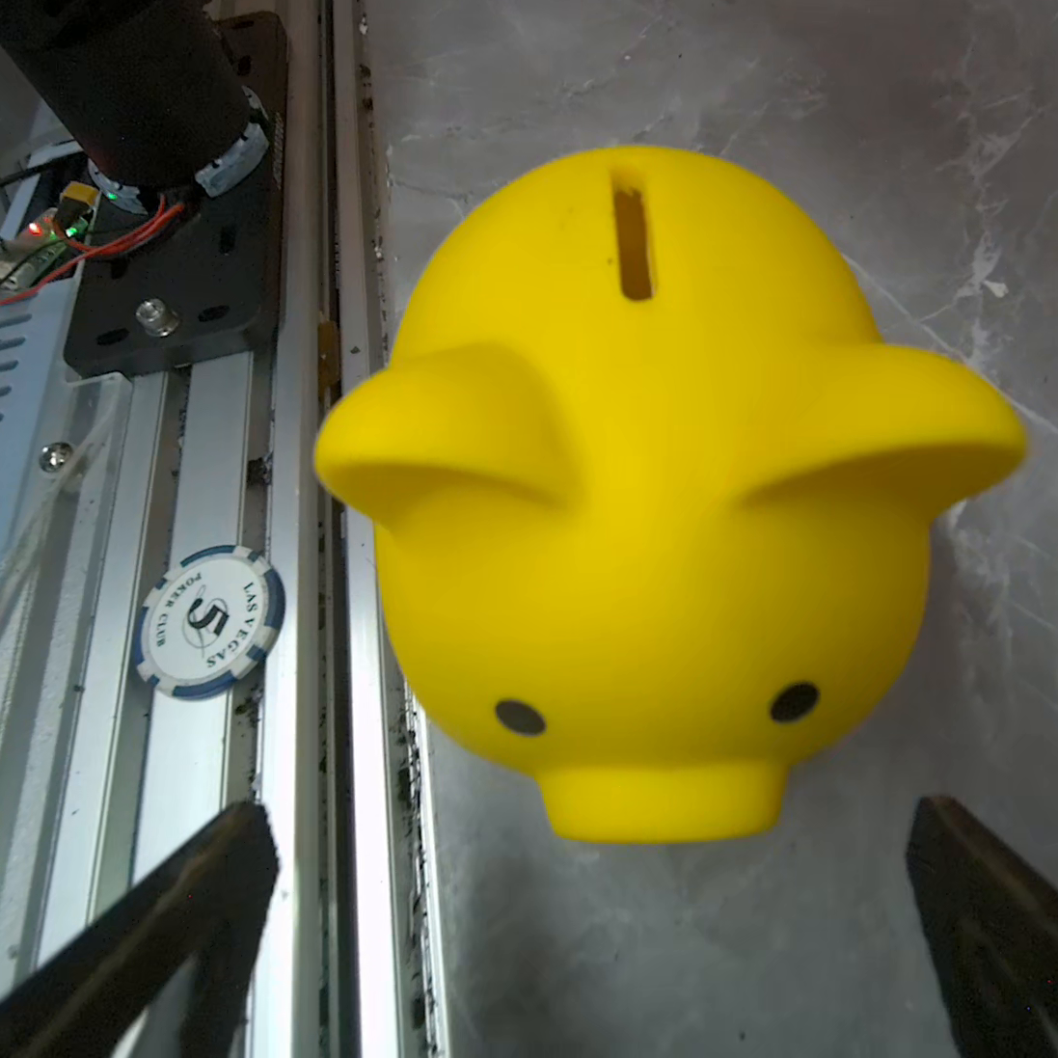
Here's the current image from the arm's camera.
Can you estimate how long the snout is?
3.4 centimeters.
The snout is how far from the camera?
9.0 centimeters.
